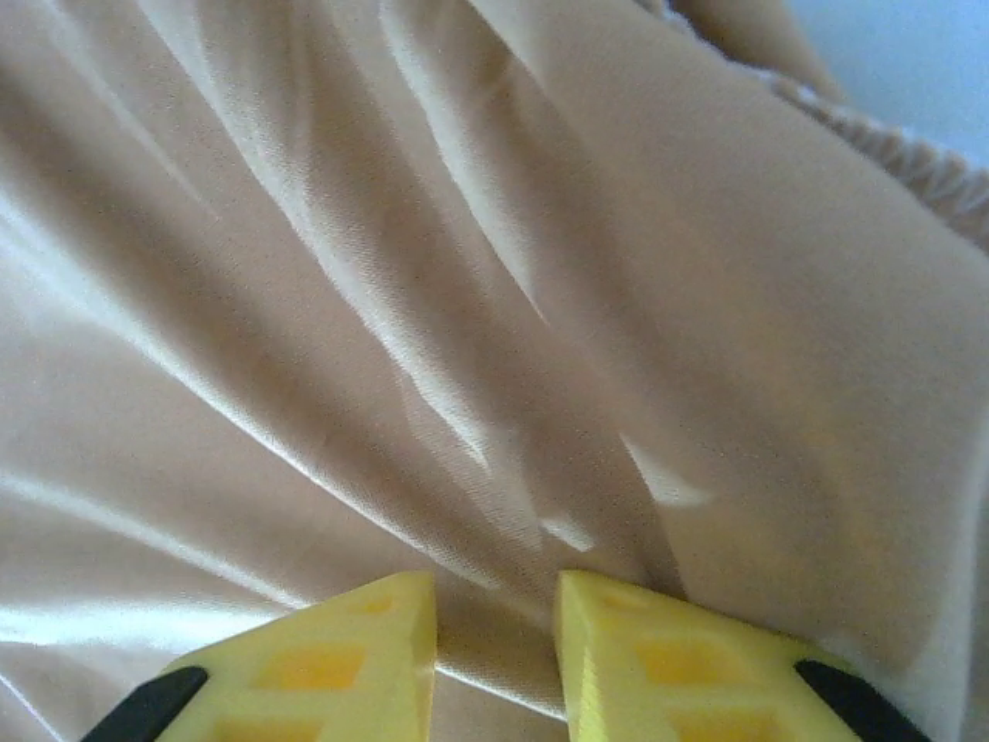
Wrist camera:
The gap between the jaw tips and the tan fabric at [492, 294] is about 0.047 m.
